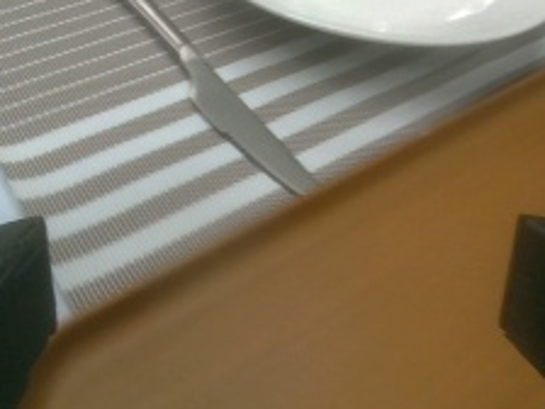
In this image, which is closer: the surface at [509, 407] or the surface at [222, 64]? Tell me briefly. -> The surface at [509, 407] is closer.
Find the distance between the tray @ [392, 315] and the camera. Tell me briefly. -> It's about 18.7 centimetres away.
What depth does the camera see the surface at [30, 93] at? Tell me briefly. -> It's about 23.8 centimetres away.
Which is the more faraway one, the surface at [120, 315] or the surface at [300, 188]? Tell me briefly. -> The more distant is the surface at [300, 188].
